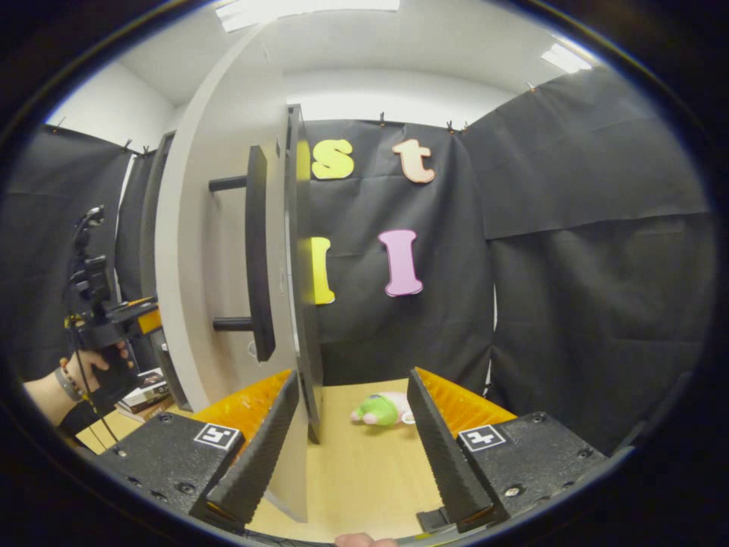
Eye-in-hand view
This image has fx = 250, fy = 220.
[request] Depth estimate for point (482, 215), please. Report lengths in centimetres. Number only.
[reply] 99.1
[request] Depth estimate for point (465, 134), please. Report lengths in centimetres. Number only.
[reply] 97.1
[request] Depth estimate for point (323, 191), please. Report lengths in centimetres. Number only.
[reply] 94.2
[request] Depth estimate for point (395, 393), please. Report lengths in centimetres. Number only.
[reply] 57.3
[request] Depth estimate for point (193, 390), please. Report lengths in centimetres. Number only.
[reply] 8.5
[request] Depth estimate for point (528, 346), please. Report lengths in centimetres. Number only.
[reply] 77.2
